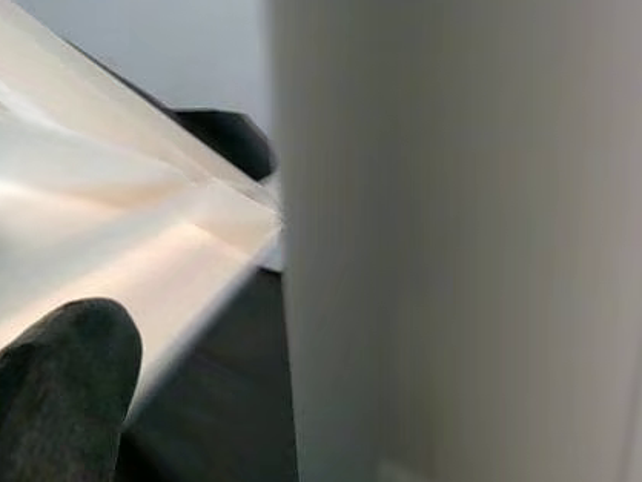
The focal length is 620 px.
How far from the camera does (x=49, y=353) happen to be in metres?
0.07

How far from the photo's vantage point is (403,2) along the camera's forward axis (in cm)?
5.6

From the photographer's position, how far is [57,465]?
2.56 inches

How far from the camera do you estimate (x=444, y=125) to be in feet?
0.20

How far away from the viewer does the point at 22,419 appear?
2.46 inches

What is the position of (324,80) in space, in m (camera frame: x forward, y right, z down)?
(0.067, 0.000, -0.017)

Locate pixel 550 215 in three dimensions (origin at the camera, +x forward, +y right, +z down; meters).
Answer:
(0.063, 0.022, -0.003)

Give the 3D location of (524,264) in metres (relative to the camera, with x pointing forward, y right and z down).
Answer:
(0.065, 0.020, 0.002)

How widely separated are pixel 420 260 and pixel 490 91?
22mm

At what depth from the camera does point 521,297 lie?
66 millimetres

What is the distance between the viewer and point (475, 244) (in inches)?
2.59

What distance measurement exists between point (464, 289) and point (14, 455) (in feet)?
0.16

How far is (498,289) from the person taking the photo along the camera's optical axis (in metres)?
0.07

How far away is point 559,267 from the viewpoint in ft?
0.21

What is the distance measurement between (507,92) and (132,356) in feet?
0.20

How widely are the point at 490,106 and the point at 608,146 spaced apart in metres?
0.01
